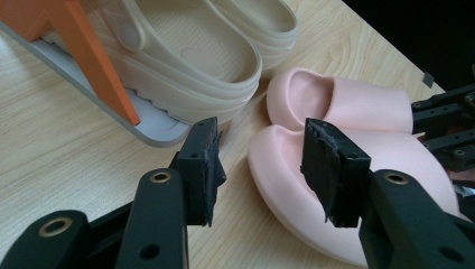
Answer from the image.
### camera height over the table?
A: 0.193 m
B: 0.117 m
A

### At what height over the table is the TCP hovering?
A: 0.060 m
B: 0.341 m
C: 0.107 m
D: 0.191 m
C

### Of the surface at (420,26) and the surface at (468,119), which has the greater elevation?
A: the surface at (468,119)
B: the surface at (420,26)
A

